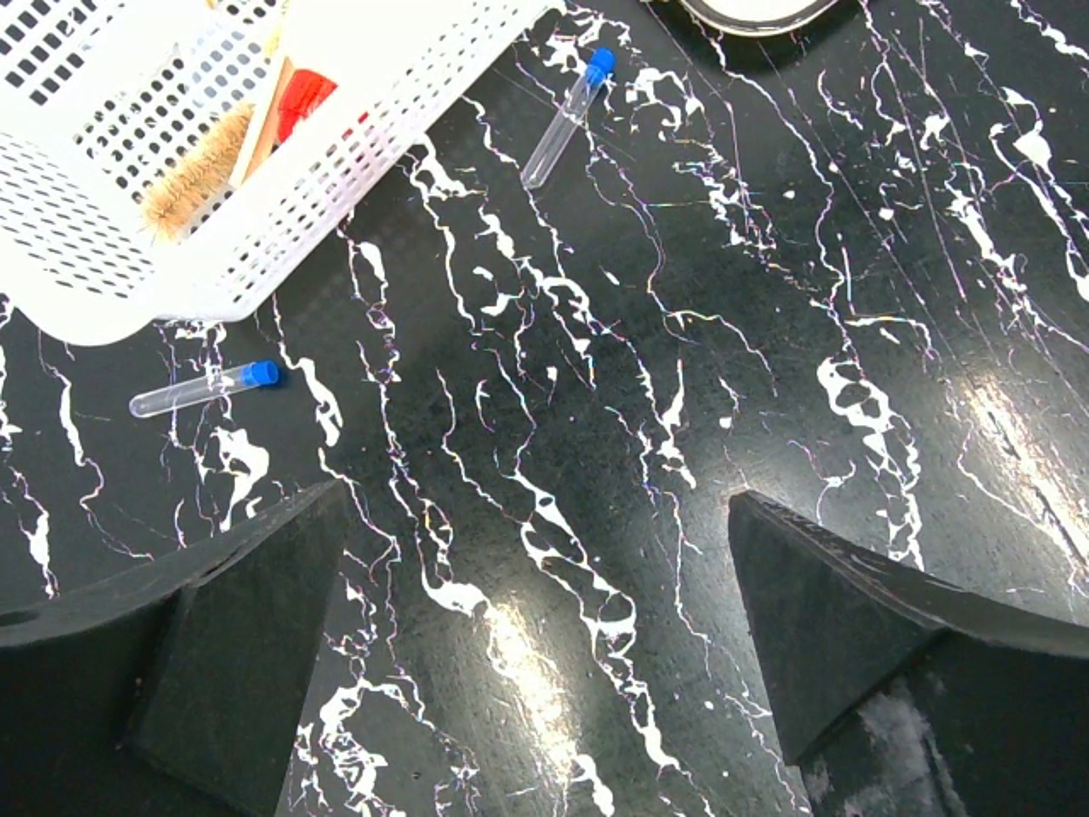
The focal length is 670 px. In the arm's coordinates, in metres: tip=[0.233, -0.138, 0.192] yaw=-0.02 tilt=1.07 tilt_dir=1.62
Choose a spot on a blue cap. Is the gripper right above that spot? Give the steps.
Blue cap: pixel (599, 68)
Going straight down, the gripper lands at: (588, 529)
Offset right in the picture ≈ 0.007 m
Offset up in the picture ≈ 0.248 m
Picture right, in the arm's axes = (cos(yaw), sin(yaw)) = (cos(-0.02), sin(-0.02)) = (1.000, -0.020)
Picture up, in the arm's axes = (-sin(yaw), cos(yaw)) = (0.020, 1.000)
Move = offset right · picture right + offset up · picture up = 0.007 · (1.000, -0.020) + 0.248 · (0.020, 1.000) = (0.012, 0.248) m
New position = tip + move = (0.233, -0.138) + (0.012, 0.248) = (0.245, 0.110) m
Distance to move = √(0.012² + 0.248²) = 0.248 m
Lined up (within 0.02 m)? 0.248 ≥ 0.02, so no
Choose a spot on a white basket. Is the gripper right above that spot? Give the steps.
White basket: pixel (104, 101)
Going straight down, the gripper lands at: (588, 529)
Offset right in the picture ≈ -0.296 m
Offset up in the picture ≈ 0.255 m
Picture right, in the arm's axes = (cos(yaw), sin(yaw)) = (cos(-0.02), sin(-0.02)) = (1.000, -0.020)
Picture up, in the arm's axes = (-sin(yaw), cos(yaw)) = (0.020, 1.000)
Move = offset right · picture right + offset up · picture up = -0.296 · (1.000, -0.020) + 0.255 · (0.020, 1.000) = (-0.291, 0.261) m
New position = tip + move = (0.233, -0.138) + (-0.291, 0.261) = (-0.058, 0.123) m
Distance to move = √((-0.291)² + 0.261²) = 0.391 m
Lined up (within 0.02 m)? 0.391 ≥ 0.02, so no
